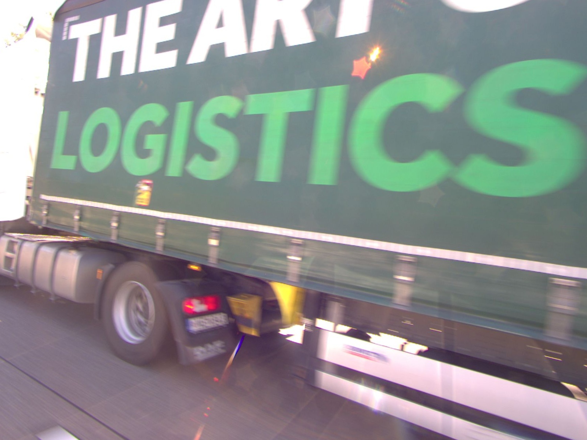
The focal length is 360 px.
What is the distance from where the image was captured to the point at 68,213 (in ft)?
13.5

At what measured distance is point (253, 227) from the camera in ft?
9.22

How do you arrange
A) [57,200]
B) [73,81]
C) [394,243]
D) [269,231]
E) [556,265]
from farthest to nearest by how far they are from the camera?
[73,81] > [57,200] > [269,231] > [394,243] > [556,265]

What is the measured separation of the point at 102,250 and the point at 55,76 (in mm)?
2206

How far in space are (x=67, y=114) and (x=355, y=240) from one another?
3948 mm

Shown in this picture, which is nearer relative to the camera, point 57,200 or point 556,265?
point 556,265

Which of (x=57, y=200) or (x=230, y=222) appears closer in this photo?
(x=230, y=222)

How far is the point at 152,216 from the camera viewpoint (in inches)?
133

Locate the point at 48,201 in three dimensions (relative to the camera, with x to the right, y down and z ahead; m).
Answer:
(-3.05, -0.22, 4.44)

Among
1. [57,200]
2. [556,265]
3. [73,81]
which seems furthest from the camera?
[73,81]

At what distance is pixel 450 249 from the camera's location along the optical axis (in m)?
2.06

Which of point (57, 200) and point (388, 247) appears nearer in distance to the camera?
point (388, 247)

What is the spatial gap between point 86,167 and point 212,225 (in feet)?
6.58

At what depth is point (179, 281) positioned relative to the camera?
3.51 meters

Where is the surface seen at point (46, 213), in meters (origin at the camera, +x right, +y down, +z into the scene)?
(-3.07, -0.08, 4.44)

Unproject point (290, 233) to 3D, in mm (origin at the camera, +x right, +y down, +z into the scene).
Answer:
(-21, 92, 2628)

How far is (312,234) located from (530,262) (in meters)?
1.26

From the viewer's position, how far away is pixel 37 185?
458cm

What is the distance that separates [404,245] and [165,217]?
2072 mm

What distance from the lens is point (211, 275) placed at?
388cm

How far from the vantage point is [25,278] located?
4.71m

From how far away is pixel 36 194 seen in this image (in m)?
4.59

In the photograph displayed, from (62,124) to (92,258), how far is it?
5.50ft
